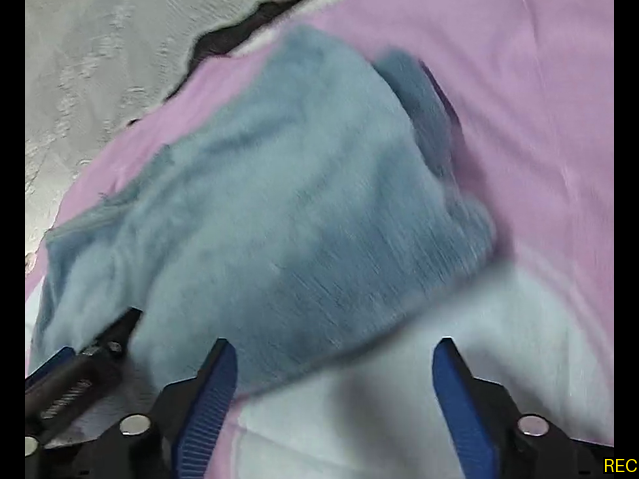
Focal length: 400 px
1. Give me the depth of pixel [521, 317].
Approx. 115 mm.
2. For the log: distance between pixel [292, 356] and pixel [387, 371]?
Approx. 39 mm.
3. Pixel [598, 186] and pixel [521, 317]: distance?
Approx. 60 mm.
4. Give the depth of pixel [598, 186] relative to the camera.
Approx. 123 mm.
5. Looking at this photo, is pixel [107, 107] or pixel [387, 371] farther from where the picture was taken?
Pixel [107, 107].
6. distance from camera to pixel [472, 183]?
Approx. 165 mm.
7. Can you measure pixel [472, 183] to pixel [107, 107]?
Approx. 701 mm.
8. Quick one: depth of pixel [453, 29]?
Approx. 224 mm.
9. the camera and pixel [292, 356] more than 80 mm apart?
Yes.
